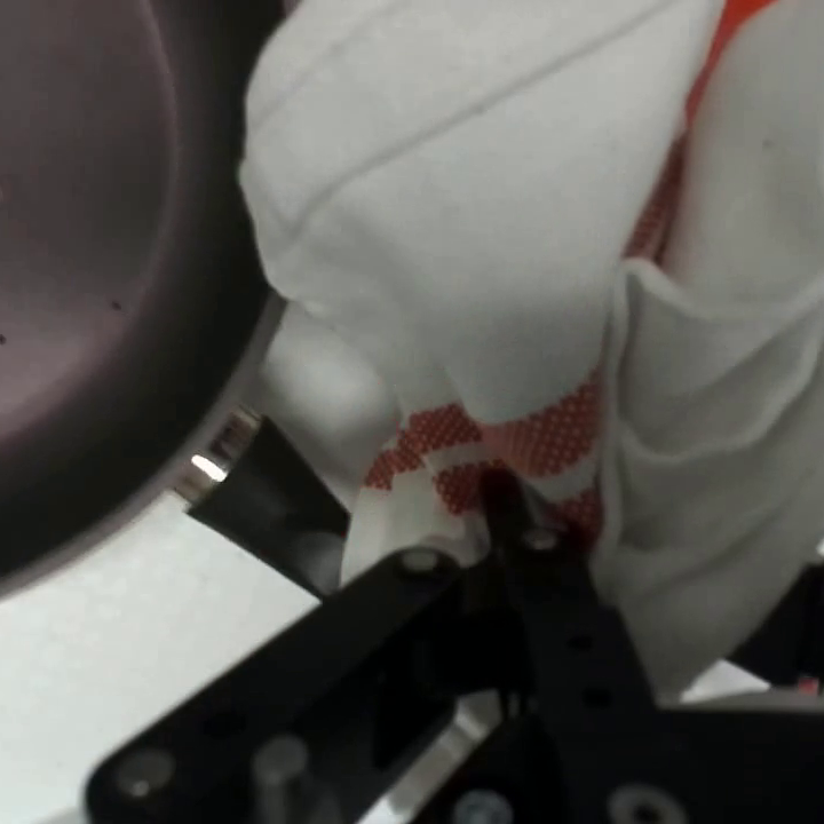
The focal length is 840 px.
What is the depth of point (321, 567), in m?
0.28
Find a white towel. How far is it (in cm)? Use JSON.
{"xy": [686, 387], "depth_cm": 12.9}
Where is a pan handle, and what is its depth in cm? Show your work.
Pixel: (248, 484)
Opposite edges: (246, 550), (304, 461)
Size in the image = sqrt((304 - 246)**2 + (550 - 461)**2) = 106 px
True size ~ 3.6 cm
Distance from the camera = focal length * true size / size in the image = 840 * 3.6 / 106 = 28.5 cm
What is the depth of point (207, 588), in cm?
34.5
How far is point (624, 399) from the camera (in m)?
0.13
